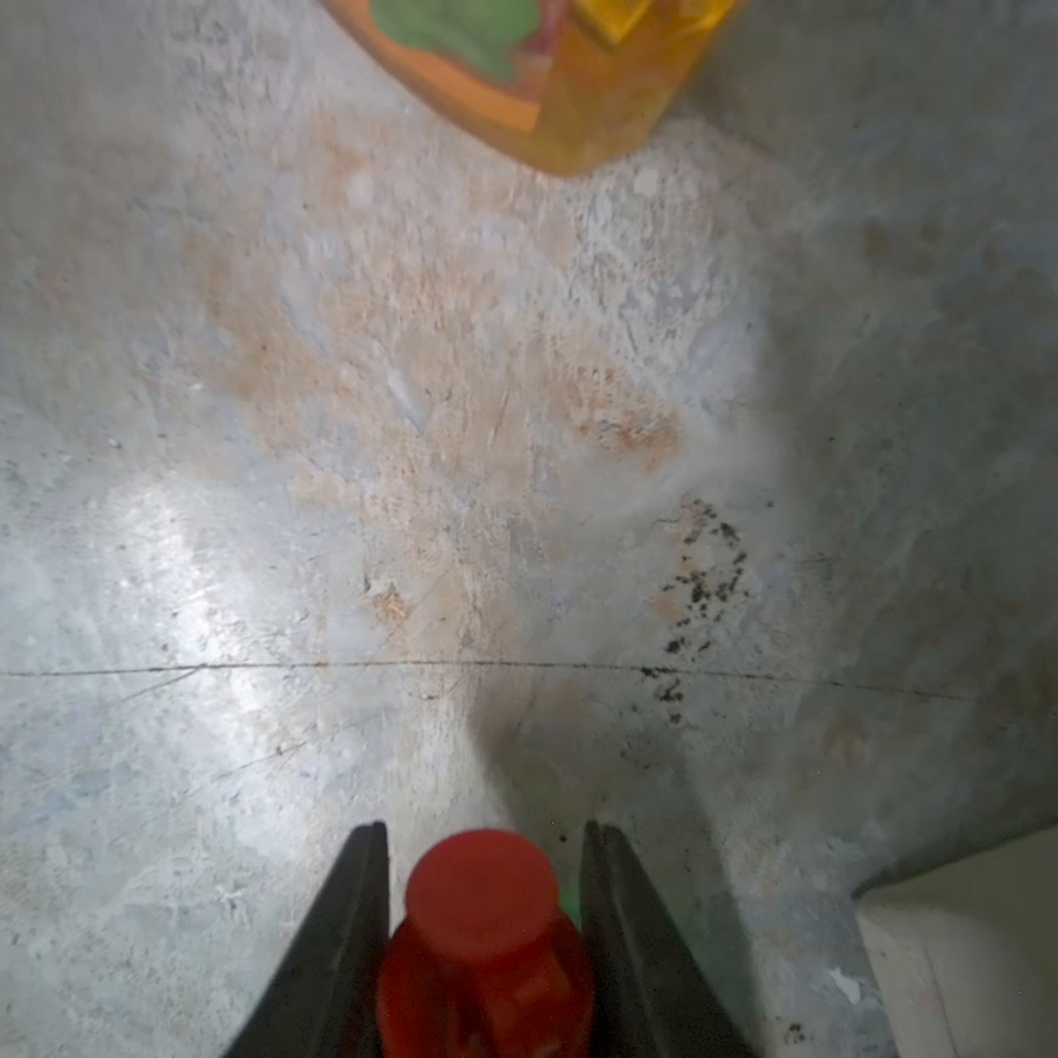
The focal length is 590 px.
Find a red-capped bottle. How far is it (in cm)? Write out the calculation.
Location: (485, 982)
Opposite edges: (389, 943), (583, 943)
Apparent span = 583 − 389 = 194 px
True span ≈ 2.4 cm
Depth = focal length × true span ÷ apparent span = 590 × 2.4 ÷ 194 = 7.3 cm
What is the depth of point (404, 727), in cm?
12.9
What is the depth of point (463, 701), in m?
0.129
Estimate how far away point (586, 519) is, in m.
0.124
